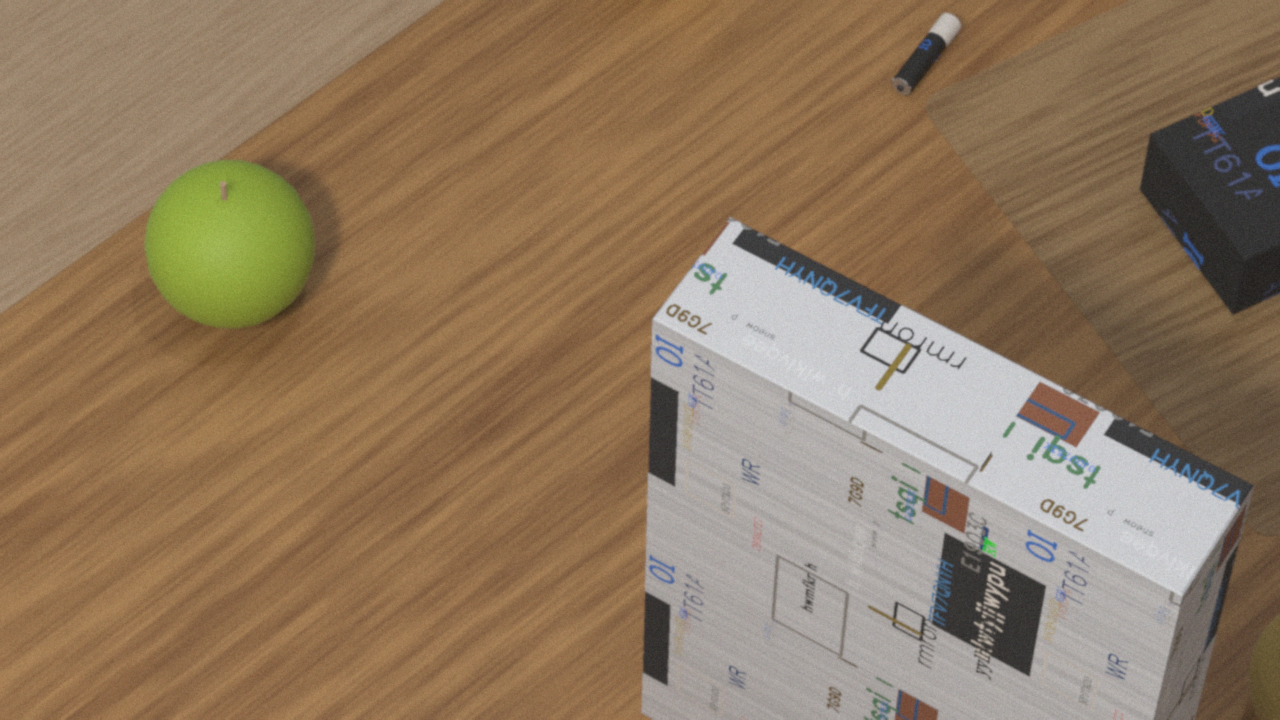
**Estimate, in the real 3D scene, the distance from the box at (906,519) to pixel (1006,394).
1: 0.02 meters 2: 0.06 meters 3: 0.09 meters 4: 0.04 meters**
2: 0.06 meters

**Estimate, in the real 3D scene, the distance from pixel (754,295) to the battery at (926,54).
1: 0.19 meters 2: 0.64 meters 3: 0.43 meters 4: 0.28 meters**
3: 0.43 meters

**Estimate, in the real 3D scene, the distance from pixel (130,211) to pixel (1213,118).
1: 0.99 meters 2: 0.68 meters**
1: 0.99 meters

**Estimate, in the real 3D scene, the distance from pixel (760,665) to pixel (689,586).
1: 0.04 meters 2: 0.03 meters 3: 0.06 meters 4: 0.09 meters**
1: 0.04 meters

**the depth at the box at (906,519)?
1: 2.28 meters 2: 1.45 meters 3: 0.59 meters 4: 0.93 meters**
2: 1.45 meters

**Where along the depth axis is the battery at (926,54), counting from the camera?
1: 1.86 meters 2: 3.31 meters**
1: 1.86 meters

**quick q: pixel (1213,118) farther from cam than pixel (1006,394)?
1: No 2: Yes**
2: Yes

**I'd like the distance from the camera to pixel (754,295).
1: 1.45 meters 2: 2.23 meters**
1: 1.45 meters

